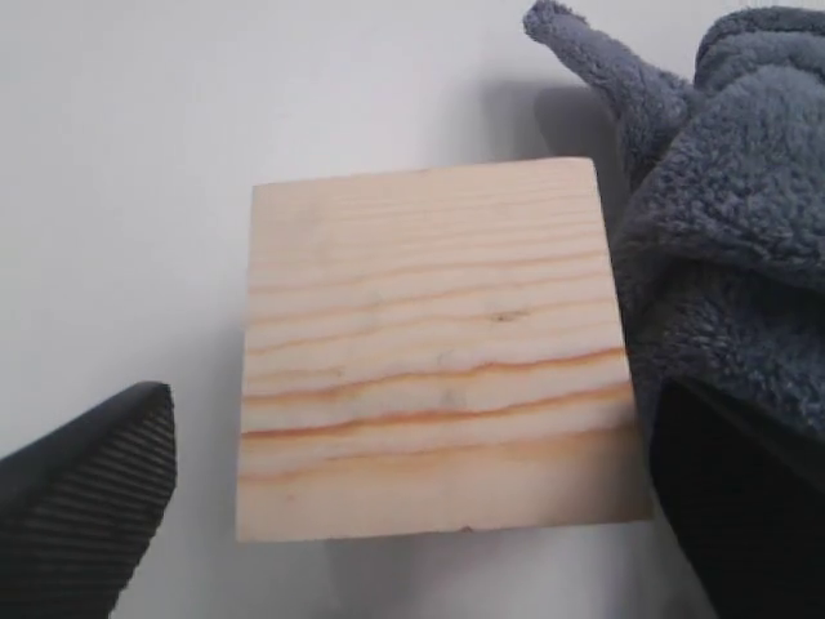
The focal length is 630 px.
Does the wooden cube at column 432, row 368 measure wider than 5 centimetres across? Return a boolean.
true
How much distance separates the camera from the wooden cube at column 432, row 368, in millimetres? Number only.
132
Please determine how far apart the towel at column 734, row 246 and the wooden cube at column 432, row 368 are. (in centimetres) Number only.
7.5
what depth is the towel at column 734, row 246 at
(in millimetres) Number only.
146
